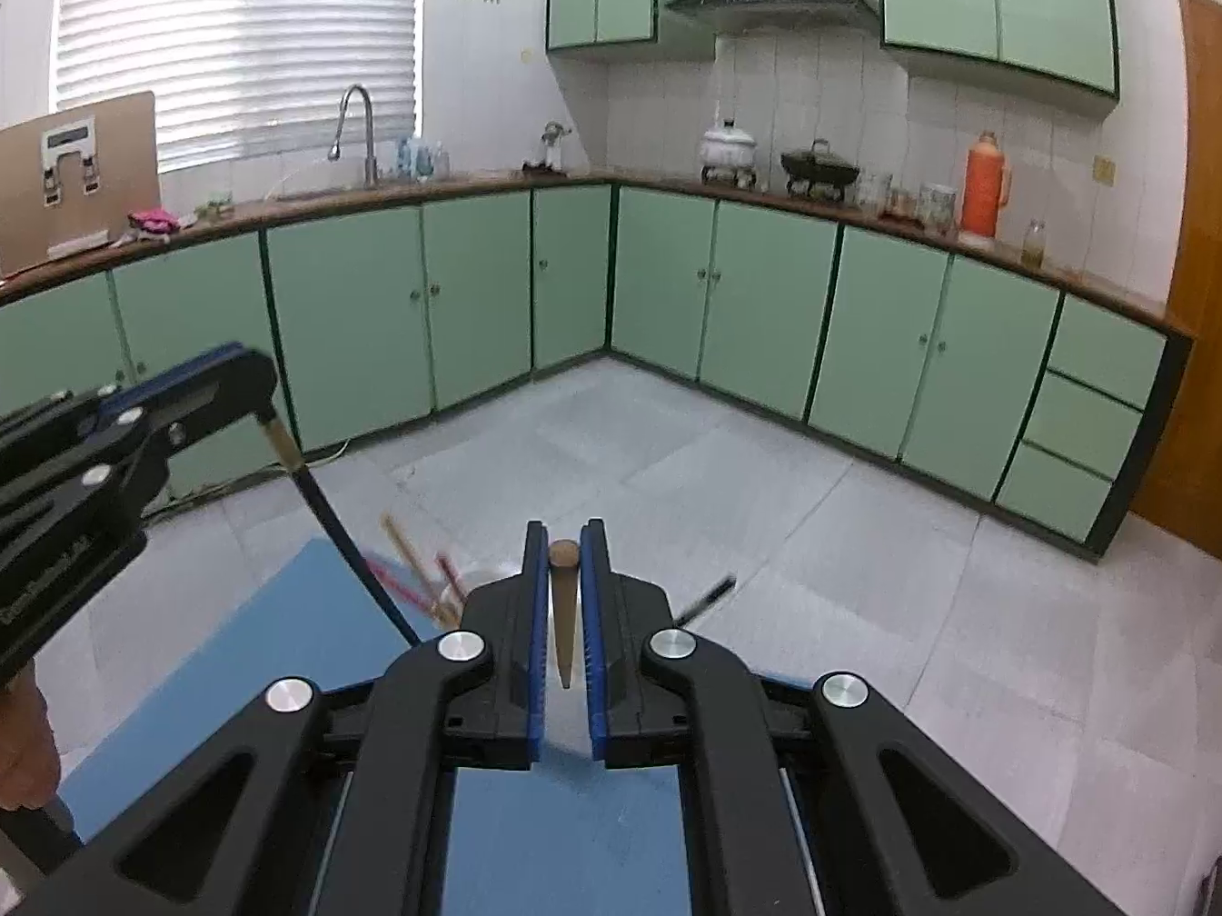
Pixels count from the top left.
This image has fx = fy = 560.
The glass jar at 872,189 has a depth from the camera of 1473 millimeters.
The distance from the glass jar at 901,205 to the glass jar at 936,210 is 153 millimeters.
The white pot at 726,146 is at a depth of 1905 millimeters.
